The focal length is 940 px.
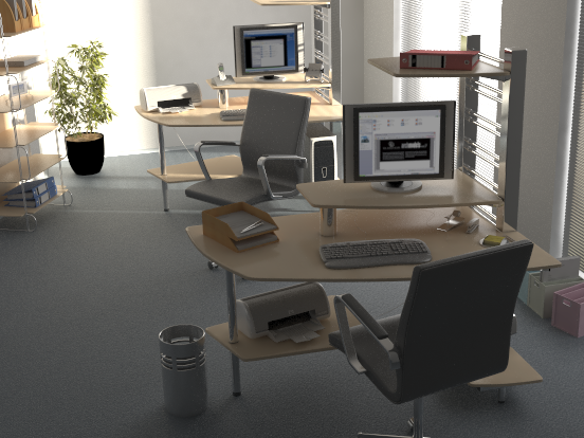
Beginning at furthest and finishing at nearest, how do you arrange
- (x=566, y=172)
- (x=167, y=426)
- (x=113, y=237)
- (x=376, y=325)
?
(x=113, y=237), (x=566, y=172), (x=167, y=426), (x=376, y=325)

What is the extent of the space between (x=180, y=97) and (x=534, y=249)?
11.5ft

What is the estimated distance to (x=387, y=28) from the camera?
8076 millimetres

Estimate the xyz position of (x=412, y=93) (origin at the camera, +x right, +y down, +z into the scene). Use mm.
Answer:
(1002, -1047, 7855)

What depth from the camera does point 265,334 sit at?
172 inches

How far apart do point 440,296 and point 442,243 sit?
98 centimetres

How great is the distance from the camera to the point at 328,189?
4.48 m

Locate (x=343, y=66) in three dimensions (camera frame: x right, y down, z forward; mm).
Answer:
(478, -1426, 8770)

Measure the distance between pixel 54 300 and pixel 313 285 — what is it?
1.80 meters

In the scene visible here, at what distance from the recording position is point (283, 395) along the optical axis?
14.5 ft

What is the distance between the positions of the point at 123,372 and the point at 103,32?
4.29 metres

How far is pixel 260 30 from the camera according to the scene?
6.84m

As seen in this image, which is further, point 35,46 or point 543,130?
point 35,46

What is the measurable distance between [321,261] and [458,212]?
791mm

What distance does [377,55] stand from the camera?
8.42 m

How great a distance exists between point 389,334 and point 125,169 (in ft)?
15.5

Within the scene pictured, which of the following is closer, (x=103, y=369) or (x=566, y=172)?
(x=103, y=369)

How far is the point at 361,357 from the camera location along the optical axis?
3644 mm

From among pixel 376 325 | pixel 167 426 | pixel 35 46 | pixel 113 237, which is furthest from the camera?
pixel 35 46

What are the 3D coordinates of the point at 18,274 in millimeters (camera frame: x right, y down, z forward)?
(-1732, 352, 5918)

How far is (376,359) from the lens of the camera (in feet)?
11.9

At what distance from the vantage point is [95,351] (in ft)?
16.1

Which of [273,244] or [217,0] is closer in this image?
[273,244]
